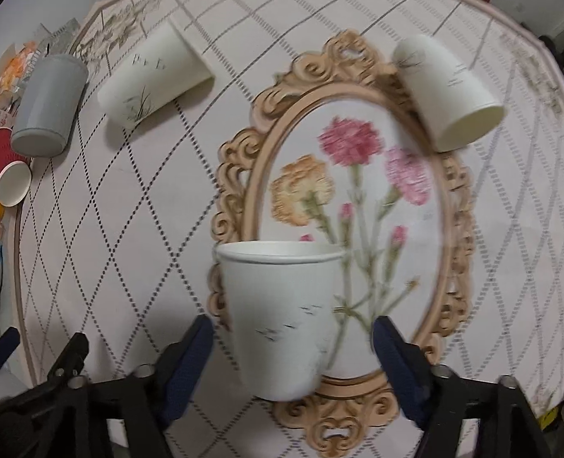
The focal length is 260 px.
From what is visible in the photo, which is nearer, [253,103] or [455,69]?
[455,69]

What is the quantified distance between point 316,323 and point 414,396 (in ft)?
0.22

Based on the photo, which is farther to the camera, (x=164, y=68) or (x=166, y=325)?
(x=166, y=325)

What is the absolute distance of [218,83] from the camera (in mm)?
198

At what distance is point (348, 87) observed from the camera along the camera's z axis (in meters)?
0.19

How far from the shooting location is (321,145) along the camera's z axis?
0.19 m

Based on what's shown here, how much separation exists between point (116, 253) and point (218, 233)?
10.0 centimetres

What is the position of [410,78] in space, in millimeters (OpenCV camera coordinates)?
(99, -123, 159)

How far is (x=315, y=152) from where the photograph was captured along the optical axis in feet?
0.61

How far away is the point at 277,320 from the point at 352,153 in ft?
0.45

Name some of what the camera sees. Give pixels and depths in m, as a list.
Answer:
- white paper cup [282, 318]: 0.115 m

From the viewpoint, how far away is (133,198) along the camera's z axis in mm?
193

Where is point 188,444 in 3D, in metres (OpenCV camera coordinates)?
(-0.096, 0.206, 0.170)

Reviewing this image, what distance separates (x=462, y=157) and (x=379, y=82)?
0.329 ft

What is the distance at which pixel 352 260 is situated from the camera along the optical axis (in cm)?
17.9

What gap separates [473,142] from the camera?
18.3 cm

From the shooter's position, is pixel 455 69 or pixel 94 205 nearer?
pixel 455 69

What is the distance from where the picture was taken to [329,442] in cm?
16.4
